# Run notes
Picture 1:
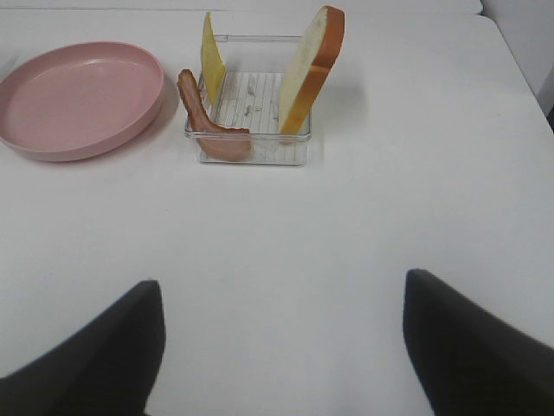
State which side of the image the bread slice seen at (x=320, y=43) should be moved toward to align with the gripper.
Left
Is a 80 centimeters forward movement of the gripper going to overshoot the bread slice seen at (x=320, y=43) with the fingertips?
Yep
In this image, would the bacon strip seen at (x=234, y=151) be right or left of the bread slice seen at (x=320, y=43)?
Left
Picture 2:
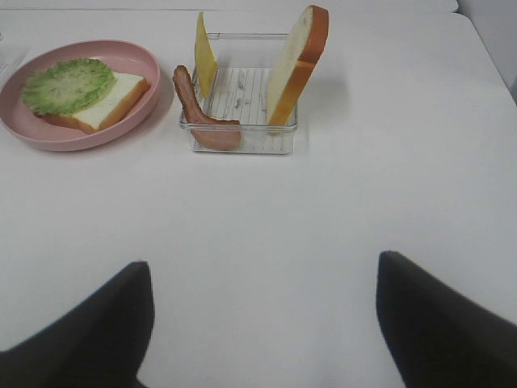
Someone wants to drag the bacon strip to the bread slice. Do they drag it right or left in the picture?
Left
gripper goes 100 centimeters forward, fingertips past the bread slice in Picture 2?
Yep
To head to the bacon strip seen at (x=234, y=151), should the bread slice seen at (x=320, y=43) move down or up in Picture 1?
Down
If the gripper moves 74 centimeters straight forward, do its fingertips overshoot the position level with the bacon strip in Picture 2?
Yep
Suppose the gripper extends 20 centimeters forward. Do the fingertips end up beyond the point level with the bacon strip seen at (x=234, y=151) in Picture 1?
Nope
